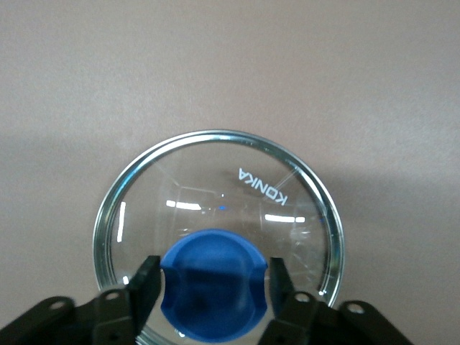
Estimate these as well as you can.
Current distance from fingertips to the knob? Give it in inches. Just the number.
0.6
